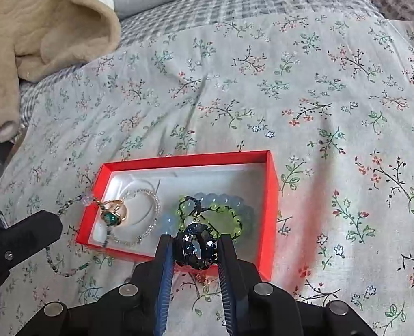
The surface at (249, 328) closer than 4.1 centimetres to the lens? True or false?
false
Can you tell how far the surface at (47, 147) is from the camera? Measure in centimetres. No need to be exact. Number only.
45
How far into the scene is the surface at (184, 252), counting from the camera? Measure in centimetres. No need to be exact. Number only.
11
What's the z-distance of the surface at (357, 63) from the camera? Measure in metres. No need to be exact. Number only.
0.29
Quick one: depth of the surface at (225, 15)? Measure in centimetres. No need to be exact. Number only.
42
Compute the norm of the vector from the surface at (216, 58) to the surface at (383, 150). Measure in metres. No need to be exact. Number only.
0.29
